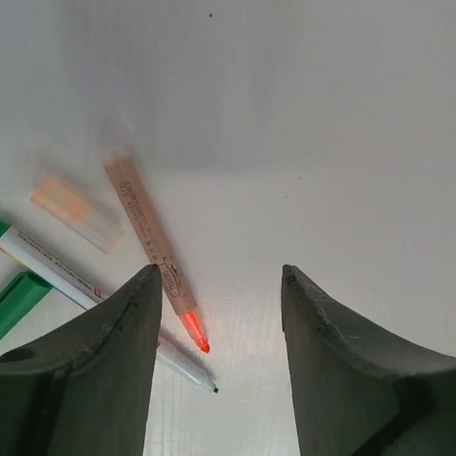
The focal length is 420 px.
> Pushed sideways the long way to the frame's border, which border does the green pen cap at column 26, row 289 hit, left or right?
Right
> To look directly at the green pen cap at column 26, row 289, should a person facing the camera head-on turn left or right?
Right
